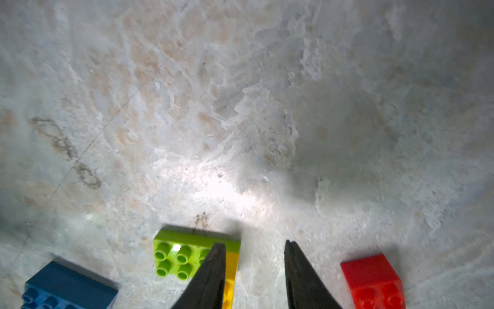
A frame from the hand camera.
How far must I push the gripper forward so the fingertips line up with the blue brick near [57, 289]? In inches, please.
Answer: About 0.7 inches.
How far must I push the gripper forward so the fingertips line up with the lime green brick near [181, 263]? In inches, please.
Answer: About 0.6 inches.
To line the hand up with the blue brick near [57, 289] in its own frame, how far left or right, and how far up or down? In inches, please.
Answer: Shift 6.3 inches left and 2.8 inches down.
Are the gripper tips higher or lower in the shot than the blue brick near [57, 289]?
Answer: In the shot, the gripper tips appear higher than the blue brick near [57, 289].
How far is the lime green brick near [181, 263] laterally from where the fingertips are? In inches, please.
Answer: Something like 2.0 inches left.
